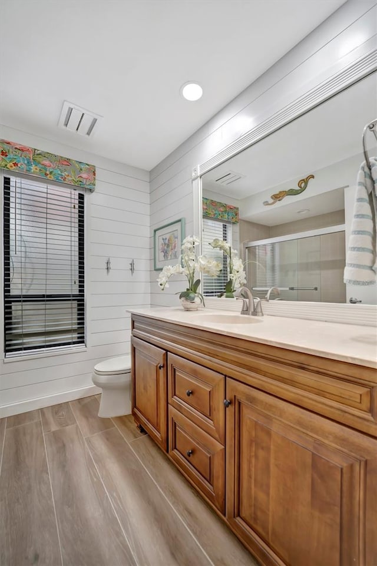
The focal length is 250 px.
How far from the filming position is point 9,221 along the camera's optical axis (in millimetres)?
2174

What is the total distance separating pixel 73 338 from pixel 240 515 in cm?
206

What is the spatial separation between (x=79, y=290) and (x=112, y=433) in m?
1.36

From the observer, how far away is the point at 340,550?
68 cm

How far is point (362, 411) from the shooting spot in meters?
0.63

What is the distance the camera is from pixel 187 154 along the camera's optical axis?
2350mm

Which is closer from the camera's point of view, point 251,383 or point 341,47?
point 251,383

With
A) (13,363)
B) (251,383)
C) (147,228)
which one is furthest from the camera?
(147,228)

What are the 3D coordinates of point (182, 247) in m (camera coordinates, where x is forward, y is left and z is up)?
(2.03, 0.05, 0.29)

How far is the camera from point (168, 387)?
143 cm

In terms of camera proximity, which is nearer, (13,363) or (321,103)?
(321,103)

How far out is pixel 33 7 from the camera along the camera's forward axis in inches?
50.4

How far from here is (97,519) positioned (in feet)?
3.87

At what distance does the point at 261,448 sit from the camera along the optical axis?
879mm

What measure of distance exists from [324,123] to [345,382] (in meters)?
1.32

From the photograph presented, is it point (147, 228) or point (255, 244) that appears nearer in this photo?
point (255, 244)

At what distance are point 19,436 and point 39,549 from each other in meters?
1.00

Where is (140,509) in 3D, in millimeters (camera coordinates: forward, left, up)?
(1227, 236, -1117)

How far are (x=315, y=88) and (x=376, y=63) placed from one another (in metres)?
0.28

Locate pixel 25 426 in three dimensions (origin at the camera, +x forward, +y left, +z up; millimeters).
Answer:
(1965, 1285, -1134)

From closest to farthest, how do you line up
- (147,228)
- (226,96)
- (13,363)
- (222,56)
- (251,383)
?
(251,383), (222,56), (226,96), (13,363), (147,228)

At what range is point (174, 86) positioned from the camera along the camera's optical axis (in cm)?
176

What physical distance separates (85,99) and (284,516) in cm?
262
